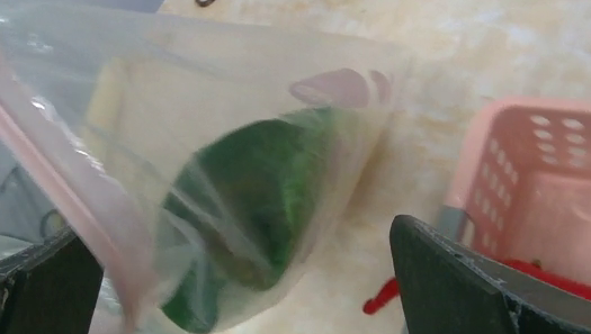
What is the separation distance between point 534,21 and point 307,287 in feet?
0.832

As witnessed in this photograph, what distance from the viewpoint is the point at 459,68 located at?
37.4 cm

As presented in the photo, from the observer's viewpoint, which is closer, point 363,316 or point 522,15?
point 363,316

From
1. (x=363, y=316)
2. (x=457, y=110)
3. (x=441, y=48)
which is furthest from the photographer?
(x=441, y=48)

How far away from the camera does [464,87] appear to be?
1.205 feet

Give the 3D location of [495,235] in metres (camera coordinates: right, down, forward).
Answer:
(0.116, 0.040, 0.293)

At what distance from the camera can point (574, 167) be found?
0.950 ft

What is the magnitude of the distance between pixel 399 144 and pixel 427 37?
0.311 ft

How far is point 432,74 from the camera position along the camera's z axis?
38.4cm

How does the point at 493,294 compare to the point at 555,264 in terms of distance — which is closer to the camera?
the point at 493,294

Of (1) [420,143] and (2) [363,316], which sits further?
(1) [420,143]

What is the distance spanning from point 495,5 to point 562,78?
8.3 centimetres

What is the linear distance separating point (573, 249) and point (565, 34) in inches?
5.93

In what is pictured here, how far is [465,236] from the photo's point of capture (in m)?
0.258

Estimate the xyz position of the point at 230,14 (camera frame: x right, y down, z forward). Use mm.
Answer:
(-75, -174, 546)

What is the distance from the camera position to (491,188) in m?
0.275

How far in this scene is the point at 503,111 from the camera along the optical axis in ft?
0.849

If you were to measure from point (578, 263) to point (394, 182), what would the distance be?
0.125 m

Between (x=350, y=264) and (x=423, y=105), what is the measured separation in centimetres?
13.3

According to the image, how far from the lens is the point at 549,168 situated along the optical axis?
302 millimetres

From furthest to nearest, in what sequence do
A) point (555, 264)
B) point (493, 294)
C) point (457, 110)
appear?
1. point (457, 110)
2. point (555, 264)
3. point (493, 294)

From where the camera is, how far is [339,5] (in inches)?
18.25

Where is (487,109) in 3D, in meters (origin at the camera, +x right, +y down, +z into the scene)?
(0.100, -0.030, 0.262)
